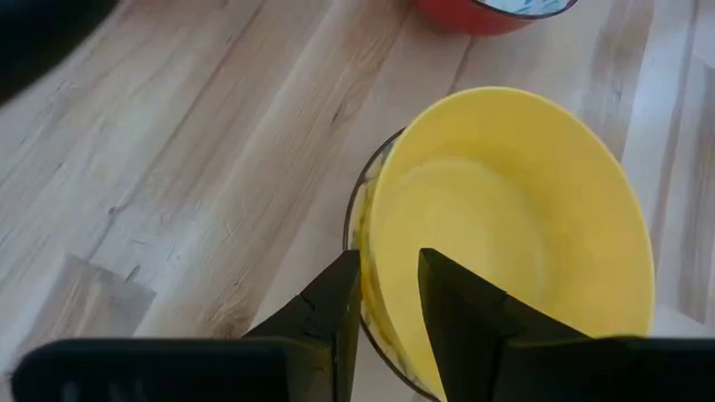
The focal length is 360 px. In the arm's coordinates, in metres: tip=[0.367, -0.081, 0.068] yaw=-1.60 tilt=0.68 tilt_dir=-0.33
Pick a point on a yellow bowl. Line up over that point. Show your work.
Yellow bowl: at (503, 190)
Spot straight below the gripper: (344, 286)
Gap right in the picture ≈ 0.070 m
Gap up in the picture ≈ 0.043 m
Picture right, in the arm's axes = (cos(yaw), sin(yaw)) = (cos(-1.60), sin(-1.60)) = (-0.029, -1.000)
Picture up, in the arm's axes = (-sin(yaw), cos(yaw)) = (1.000, -0.029)
Move = gap right · picture right + gap up · picture up = 0.070 · (-0.029, -1.000) + 0.043 · (1.000, -0.029) = (0.041, -0.071) m
Target = tip + move = (0.367, -0.081) + (0.041, -0.071) = (0.408, -0.152) m
Length of the move = √(0.041² + (-0.071)²) = 0.082 m
Already lined up (within 0.02 m)? 0.082 ≥ 0.02, so no
